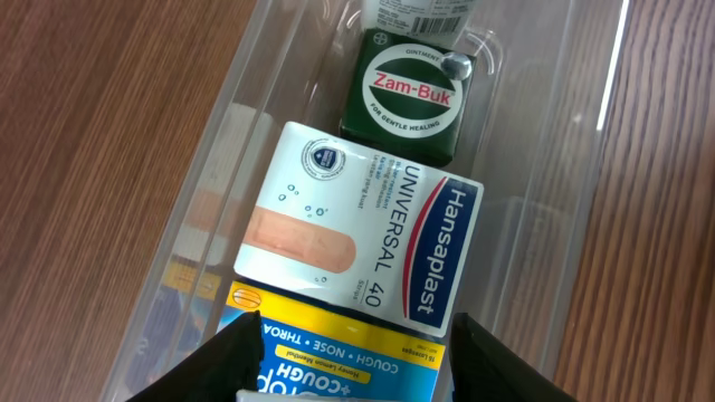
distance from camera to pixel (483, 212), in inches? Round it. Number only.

9

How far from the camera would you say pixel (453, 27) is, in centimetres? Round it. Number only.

20

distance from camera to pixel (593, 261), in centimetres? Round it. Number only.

22

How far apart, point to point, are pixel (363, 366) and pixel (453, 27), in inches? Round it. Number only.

7

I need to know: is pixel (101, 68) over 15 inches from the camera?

no

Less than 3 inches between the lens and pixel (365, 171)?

no

